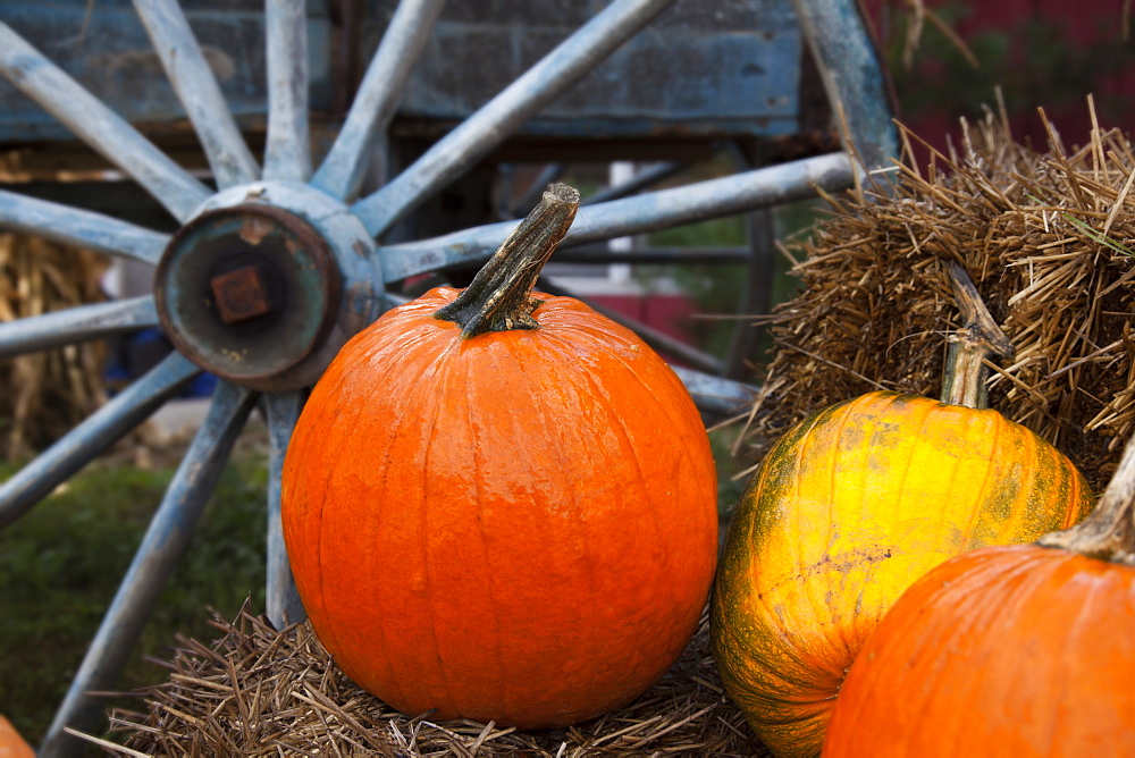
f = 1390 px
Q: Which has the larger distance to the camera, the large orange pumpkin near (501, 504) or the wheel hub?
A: The wheel hub.
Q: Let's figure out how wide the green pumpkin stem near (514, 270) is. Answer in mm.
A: 36 millimeters.
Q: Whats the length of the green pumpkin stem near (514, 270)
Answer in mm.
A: 128 millimeters.
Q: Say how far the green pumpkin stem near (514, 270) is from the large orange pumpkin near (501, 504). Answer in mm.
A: 162 millimeters.
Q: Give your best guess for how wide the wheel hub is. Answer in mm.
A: 181 millimeters.
